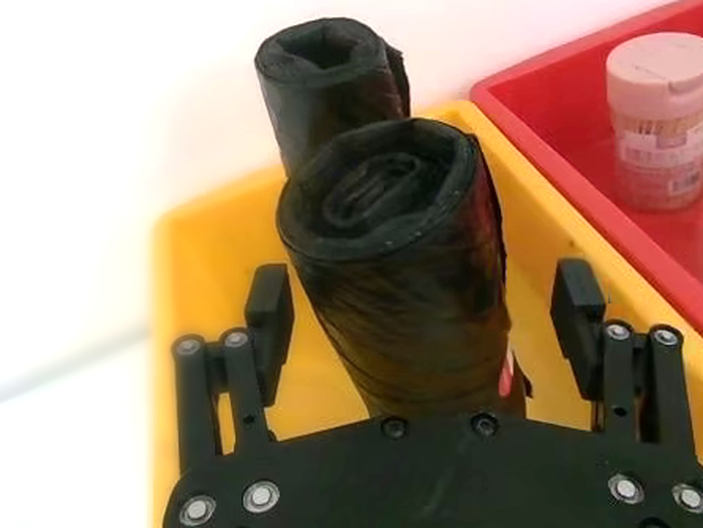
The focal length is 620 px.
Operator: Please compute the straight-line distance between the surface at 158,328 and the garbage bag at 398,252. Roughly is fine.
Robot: 174 mm
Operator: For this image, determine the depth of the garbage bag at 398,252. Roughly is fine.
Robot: 119 mm
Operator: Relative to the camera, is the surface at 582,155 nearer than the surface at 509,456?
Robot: No
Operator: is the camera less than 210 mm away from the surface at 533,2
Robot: No
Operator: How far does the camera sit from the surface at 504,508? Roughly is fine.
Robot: 102 mm
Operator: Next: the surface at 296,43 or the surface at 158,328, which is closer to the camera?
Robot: The surface at 296,43
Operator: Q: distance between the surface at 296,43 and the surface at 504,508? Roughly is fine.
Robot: 160 mm
